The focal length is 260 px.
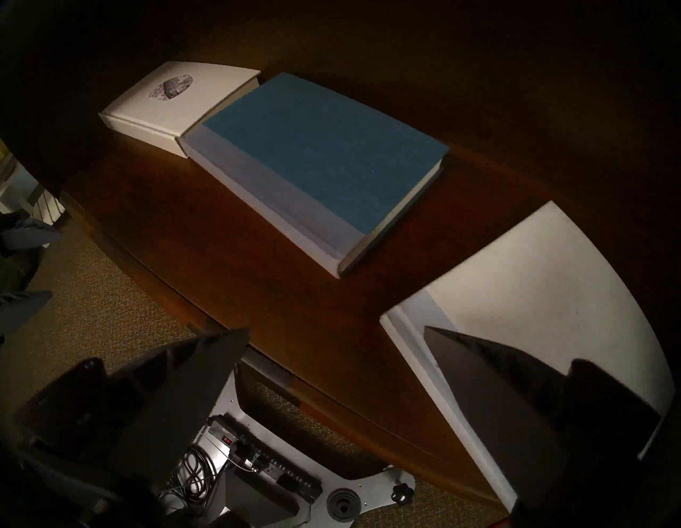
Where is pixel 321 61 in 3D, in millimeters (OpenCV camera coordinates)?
(-16, -231, 273)

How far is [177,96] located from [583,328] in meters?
0.513

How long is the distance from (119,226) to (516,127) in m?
0.429

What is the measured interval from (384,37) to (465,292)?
0.246 metres

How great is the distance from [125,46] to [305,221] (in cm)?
45.7

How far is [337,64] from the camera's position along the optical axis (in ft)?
0.876

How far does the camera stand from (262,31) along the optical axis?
0.885 ft

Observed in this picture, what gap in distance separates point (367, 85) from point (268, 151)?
139 millimetres

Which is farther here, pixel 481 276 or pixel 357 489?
pixel 357 489

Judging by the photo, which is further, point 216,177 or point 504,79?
point 216,177

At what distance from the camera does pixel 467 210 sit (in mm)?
236

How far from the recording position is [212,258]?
0.232 metres

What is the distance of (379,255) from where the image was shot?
22.2cm

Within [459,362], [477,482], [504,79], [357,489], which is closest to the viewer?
[459,362]

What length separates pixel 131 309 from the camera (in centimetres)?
104.7

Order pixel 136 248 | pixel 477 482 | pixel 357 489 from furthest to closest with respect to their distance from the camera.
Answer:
pixel 357 489
pixel 136 248
pixel 477 482

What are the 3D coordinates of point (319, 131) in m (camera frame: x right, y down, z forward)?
(-0.017, -0.129, 0.250)

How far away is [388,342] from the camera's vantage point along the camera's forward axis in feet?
0.624

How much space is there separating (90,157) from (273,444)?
32.78 inches

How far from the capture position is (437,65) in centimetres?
21.7

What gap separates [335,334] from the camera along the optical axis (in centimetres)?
19.5

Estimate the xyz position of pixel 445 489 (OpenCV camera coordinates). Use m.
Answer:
(0.078, 0.161, 0.154)

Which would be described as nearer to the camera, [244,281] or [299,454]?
[244,281]
